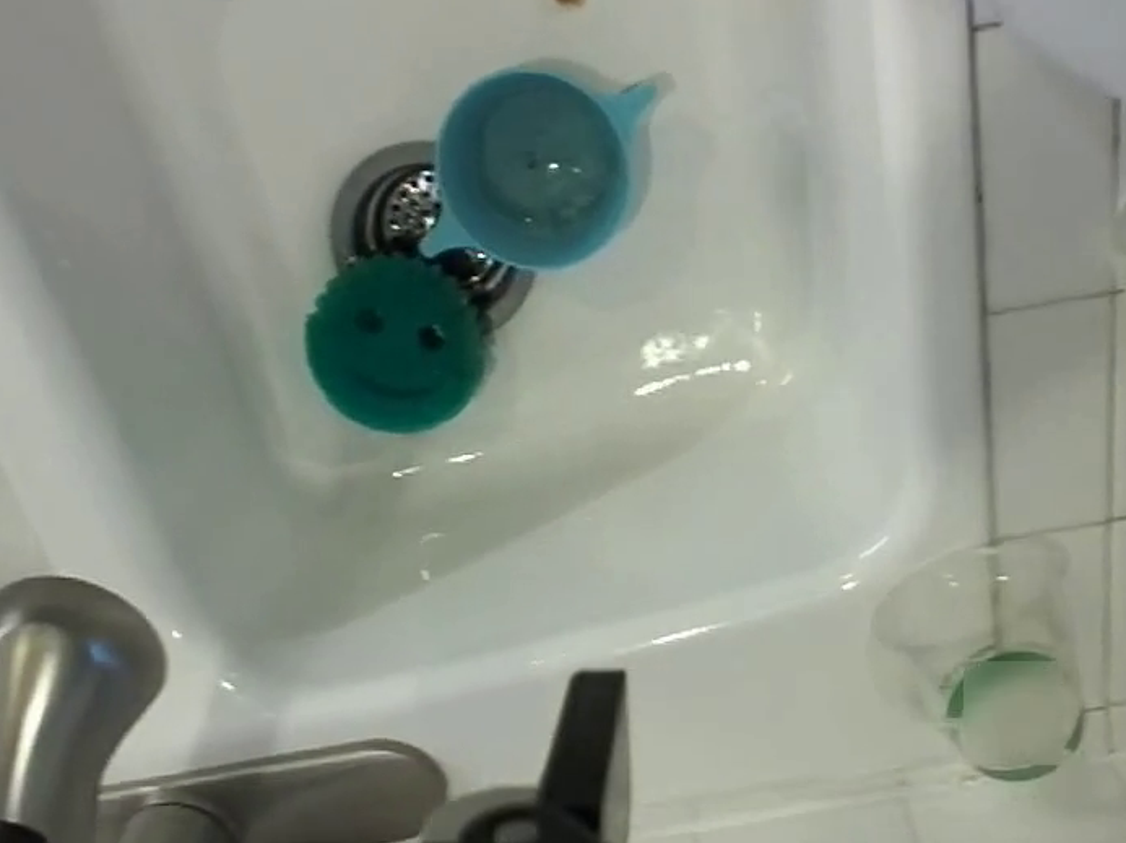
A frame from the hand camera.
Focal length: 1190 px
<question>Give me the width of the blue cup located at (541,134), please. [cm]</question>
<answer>10.1</answer>
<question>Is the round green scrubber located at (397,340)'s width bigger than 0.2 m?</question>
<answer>No.</answer>
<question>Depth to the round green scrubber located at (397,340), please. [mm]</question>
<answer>665</answer>
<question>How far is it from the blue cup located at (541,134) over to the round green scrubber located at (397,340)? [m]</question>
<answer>0.139</answer>
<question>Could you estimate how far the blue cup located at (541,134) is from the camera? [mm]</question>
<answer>630</answer>
